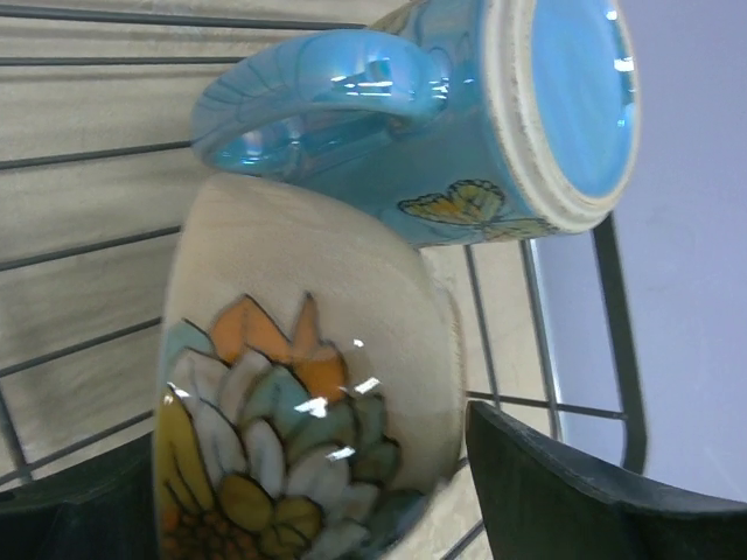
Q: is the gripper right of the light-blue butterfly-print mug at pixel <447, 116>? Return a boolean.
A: false
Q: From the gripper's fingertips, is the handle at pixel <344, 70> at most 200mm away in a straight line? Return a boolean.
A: true
